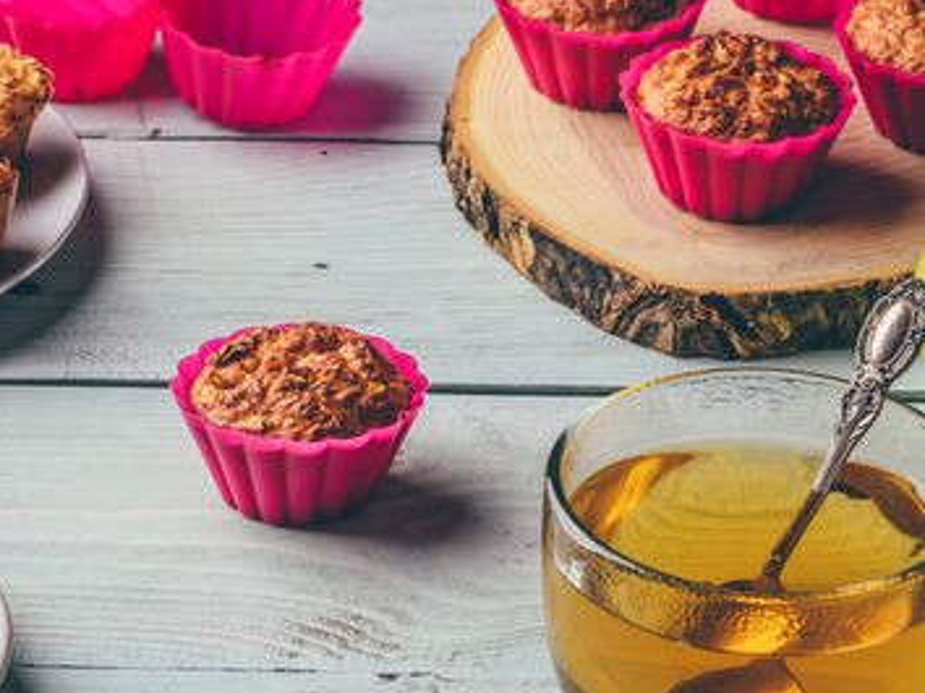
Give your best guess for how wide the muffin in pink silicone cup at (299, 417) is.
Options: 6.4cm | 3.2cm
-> 6.4cm
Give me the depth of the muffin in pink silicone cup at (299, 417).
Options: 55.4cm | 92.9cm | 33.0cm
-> 92.9cm
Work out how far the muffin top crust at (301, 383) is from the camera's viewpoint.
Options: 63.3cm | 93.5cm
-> 93.5cm
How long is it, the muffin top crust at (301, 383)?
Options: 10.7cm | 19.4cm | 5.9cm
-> 5.9cm
